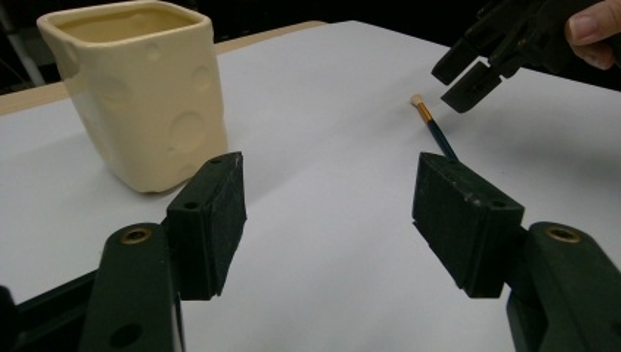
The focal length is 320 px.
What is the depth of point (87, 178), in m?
0.242
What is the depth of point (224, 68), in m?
0.409
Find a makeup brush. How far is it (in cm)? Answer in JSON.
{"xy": [416, 99], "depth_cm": 35.4}
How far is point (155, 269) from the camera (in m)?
0.061
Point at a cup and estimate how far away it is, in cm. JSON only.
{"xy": [132, 47], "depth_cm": 16.7}
